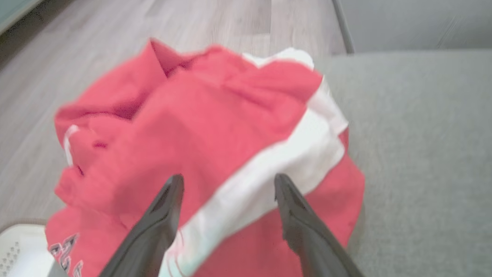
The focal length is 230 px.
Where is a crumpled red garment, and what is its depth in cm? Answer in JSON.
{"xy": [208, 124], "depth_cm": 11.7}
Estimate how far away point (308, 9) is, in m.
1.052
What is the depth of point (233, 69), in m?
0.209
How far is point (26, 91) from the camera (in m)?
1.066
